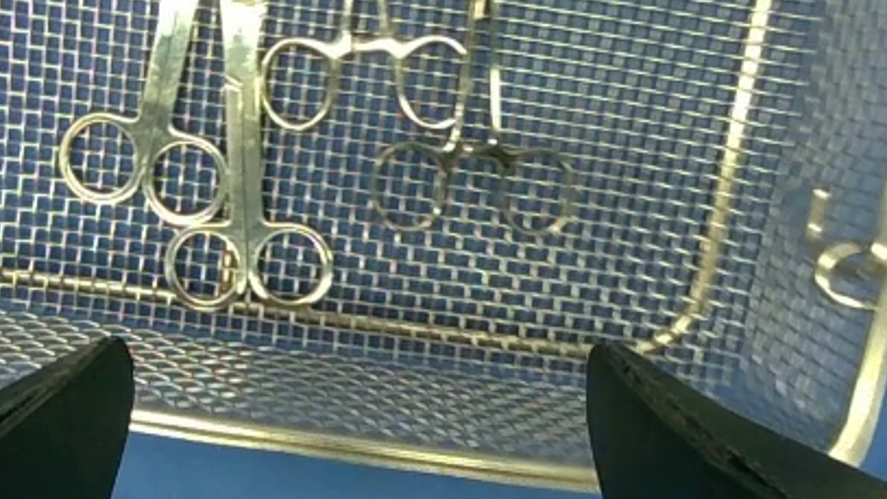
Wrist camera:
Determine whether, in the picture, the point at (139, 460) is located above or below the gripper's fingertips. In the picture, the point at (139, 460) is below the gripper's fingertips.
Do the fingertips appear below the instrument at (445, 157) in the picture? Yes.
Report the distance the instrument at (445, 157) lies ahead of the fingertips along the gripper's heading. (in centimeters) 11.4 centimeters forward.
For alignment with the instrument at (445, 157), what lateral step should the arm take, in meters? Just about 0.021 meters right.
